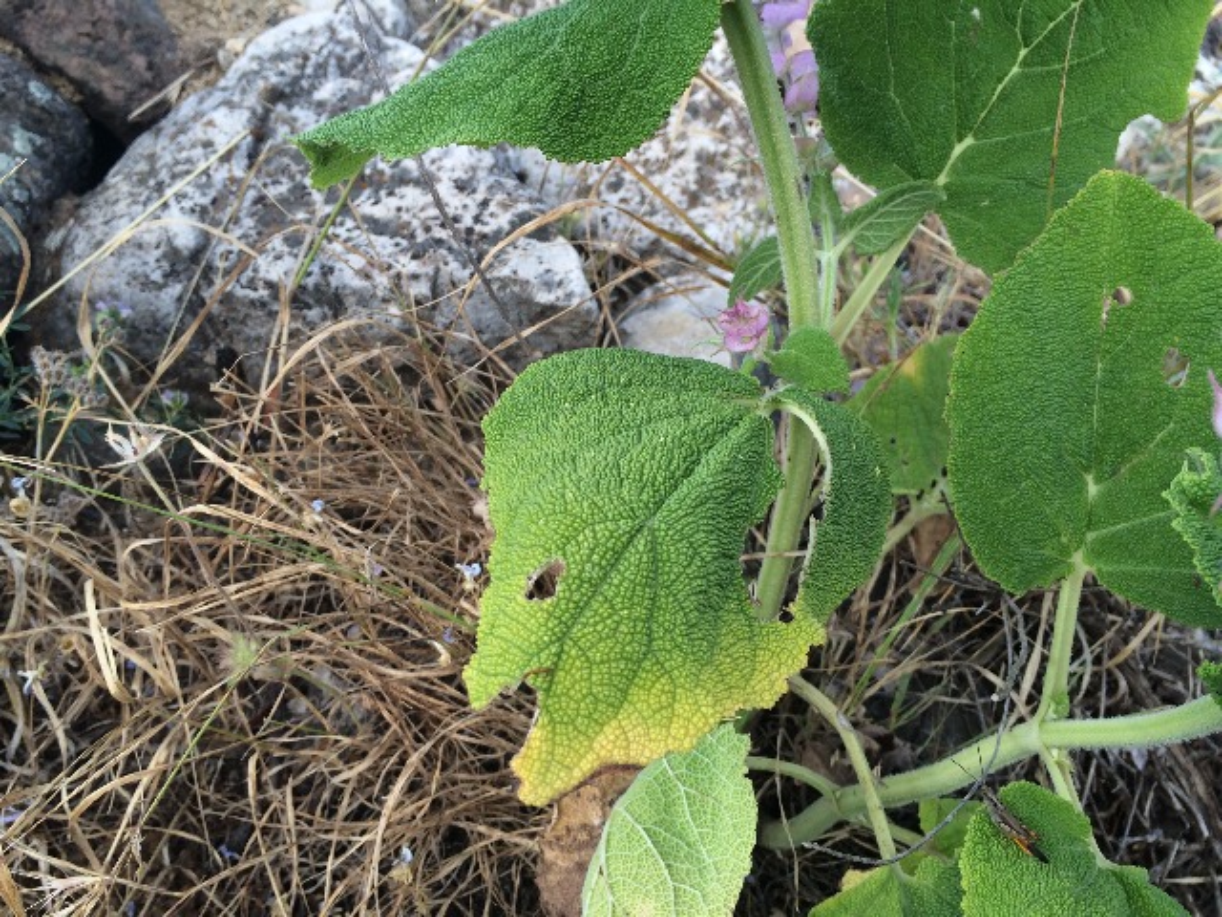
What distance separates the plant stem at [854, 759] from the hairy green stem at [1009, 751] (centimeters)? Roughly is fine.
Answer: Close to 5 centimeters.
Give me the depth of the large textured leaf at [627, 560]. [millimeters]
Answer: Looks like 540 millimeters.
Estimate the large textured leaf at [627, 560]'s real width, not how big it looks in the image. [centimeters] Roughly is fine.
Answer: 12 centimeters wide.
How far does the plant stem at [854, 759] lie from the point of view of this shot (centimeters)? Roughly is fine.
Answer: 63 centimeters.
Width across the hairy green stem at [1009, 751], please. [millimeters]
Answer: It measures about 11 millimeters.
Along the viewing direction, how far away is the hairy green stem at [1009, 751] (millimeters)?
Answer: About 620 millimeters from the camera.
